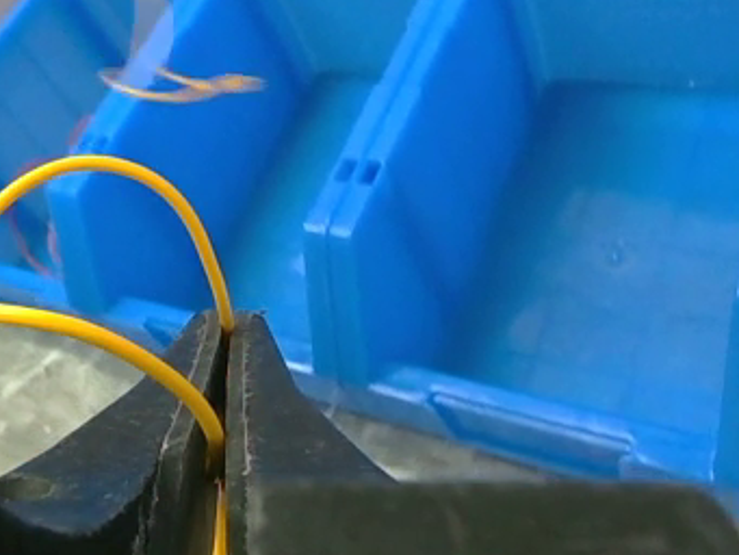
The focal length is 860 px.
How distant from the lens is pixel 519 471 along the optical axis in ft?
1.220

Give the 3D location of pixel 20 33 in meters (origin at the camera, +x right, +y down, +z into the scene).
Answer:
(-0.225, -0.158, 0.520)

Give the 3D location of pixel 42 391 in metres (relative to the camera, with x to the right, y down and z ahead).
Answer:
(-0.191, 0.067, 0.483)

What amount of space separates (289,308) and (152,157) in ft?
0.354

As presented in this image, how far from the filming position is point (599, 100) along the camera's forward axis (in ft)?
1.526

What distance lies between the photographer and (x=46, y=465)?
0.268ft

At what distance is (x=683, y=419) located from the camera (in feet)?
1.185

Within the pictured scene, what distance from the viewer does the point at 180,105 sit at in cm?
44.7

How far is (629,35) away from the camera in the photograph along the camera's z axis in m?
0.437

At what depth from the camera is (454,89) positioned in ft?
1.257

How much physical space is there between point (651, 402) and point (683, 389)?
14 mm

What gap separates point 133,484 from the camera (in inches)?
3.02

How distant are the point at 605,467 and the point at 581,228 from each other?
14.0cm

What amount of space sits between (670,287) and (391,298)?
0.129m

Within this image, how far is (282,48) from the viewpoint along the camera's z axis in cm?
52.0

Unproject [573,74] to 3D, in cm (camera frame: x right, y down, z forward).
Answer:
(10.9, -11.0, 47.0)

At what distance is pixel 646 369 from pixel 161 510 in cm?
32.2

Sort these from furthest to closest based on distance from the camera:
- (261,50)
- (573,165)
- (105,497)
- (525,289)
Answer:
(261,50) → (573,165) → (525,289) → (105,497)

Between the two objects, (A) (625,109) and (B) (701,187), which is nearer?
(B) (701,187)

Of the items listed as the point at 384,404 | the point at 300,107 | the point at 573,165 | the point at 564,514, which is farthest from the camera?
the point at 300,107

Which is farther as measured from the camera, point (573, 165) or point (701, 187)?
point (573, 165)

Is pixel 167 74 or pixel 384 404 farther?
pixel 167 74

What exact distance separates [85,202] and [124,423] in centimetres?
32.7
